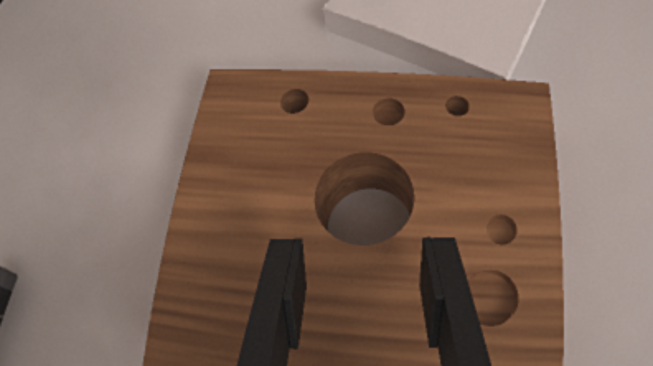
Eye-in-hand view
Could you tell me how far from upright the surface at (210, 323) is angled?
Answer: Approx. 90 deg
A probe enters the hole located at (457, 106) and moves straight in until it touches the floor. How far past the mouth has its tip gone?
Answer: Approx. 1.1 centimeters
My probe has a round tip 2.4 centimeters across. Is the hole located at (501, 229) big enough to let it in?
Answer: Nope
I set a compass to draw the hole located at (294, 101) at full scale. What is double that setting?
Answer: Approx. 1.2 centimeters
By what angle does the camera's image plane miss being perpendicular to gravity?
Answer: Approx. 25 deg
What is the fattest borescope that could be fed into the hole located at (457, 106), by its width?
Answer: Approx. 1.0 centimeters
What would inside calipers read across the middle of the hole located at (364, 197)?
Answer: Approx. 3.7 centimeters
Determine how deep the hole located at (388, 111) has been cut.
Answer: Approx. 0.8 centimeters
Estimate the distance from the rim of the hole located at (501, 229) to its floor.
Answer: Approx. 0.5 centimeters
